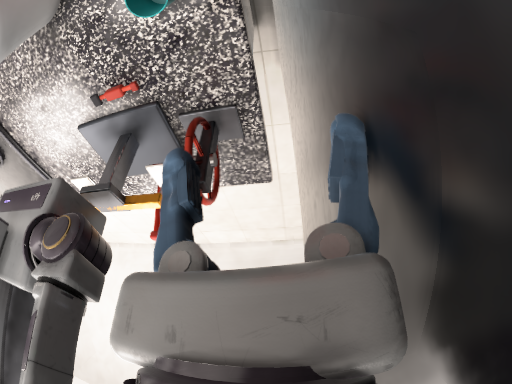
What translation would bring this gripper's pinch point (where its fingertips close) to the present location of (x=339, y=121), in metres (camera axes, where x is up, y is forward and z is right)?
(0.007, -0.023, 0.035)

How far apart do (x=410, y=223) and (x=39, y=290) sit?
0.348m

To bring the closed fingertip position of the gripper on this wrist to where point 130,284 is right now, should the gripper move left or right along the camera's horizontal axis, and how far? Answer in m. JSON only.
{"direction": "left", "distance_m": 0.037}

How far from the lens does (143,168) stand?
65.5 cm

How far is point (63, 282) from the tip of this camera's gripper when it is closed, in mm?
288

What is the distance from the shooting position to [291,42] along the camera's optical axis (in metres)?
0.391

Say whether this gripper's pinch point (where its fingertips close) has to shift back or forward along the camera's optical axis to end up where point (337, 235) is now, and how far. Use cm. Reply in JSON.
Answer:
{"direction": "back", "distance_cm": 5.5}

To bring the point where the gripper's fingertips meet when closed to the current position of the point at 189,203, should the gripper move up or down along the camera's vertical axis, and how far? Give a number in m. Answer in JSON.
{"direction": "down", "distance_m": 0.029}

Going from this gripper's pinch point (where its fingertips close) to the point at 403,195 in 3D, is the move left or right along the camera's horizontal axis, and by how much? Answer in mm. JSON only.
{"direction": "right", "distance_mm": 47}

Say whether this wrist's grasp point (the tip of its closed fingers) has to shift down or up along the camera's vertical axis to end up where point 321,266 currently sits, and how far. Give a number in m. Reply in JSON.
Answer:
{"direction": "down", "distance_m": 0.040}

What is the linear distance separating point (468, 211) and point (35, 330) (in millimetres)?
334

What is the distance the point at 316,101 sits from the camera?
227 mm

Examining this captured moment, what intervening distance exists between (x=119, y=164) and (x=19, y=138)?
52.7cm

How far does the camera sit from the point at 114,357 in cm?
275.1

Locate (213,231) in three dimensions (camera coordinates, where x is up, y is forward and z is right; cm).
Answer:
(-56.7, 333.3, -61.0)

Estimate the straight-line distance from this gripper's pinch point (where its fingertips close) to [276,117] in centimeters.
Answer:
162.7

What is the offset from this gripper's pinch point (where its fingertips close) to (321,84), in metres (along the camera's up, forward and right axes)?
(0.070, 0.066, 0.055)

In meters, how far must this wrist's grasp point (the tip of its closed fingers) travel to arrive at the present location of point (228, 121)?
0.429

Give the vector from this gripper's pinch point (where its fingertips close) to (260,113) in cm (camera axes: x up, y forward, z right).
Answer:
(15.7, 40.5, 0.8)

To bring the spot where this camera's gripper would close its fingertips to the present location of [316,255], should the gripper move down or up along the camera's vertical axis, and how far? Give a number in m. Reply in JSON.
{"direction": "down", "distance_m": 0.042}
